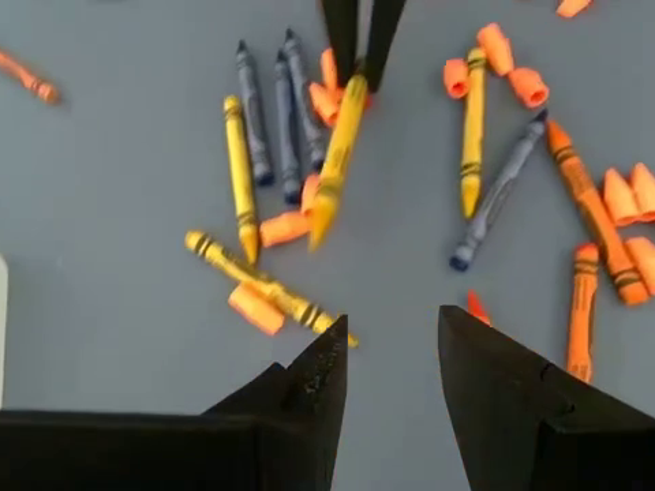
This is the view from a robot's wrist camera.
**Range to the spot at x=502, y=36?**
224 millimetres

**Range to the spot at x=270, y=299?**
193 millimetres

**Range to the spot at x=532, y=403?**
61 millimetres

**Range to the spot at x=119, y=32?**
268 millimetres

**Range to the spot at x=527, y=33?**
231 millimetres

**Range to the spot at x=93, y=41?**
268 millimetres

